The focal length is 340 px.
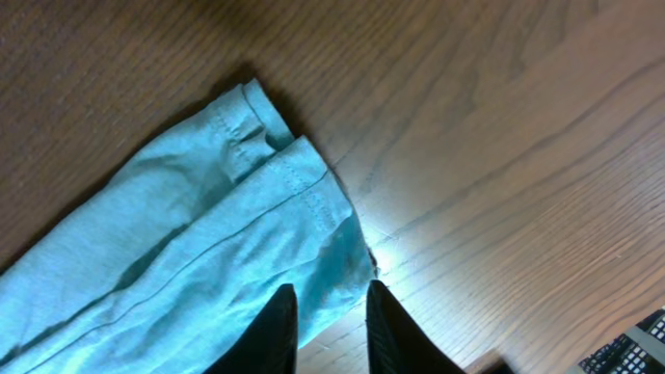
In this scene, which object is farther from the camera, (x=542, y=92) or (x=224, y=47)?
(x=542, y=92)

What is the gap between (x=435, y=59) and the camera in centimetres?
18.2

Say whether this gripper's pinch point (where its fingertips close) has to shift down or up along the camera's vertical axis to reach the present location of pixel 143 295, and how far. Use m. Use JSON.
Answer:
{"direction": "down", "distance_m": 0.027}

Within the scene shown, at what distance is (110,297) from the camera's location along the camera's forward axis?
0.190 meters

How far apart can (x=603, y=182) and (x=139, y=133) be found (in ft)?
0.964

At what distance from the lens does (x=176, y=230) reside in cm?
18.4

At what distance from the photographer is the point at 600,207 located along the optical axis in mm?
240

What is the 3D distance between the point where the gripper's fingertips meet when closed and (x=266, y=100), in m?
0.104

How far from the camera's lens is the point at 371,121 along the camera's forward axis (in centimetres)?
18.7

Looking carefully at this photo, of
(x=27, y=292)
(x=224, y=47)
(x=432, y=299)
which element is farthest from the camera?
(x=432, y=299)

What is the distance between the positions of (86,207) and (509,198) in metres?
0.250

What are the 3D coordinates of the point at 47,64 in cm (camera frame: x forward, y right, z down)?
(15.1, -12.8, -5.5)

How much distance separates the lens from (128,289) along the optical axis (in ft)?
0.617

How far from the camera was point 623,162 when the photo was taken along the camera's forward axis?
0.752 feet

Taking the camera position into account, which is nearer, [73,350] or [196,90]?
[196,90]

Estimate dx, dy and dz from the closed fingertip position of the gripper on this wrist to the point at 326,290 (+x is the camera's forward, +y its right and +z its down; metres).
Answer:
(0.111, -0.001, 0.029)

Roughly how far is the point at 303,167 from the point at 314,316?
9.6 centimetres

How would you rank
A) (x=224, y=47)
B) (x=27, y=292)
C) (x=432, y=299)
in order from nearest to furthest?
1. (x=224, y=47)
2. (x=27, y=292)
3. (x=432, y=299)

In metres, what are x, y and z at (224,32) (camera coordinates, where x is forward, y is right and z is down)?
(0.159, -0.050, -0.073)

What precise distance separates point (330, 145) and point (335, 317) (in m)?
0.108

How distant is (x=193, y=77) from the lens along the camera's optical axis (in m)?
0.164

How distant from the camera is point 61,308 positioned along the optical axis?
190mm

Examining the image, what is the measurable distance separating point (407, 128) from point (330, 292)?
0.108 m

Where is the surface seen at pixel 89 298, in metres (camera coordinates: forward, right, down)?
(0.190, -0.137, 0.065)

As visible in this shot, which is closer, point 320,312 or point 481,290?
point 320,312

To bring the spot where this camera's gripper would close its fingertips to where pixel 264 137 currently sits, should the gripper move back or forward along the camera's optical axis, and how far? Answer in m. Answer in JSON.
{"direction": "forward", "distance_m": 0.074}

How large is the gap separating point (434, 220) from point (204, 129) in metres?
0.149
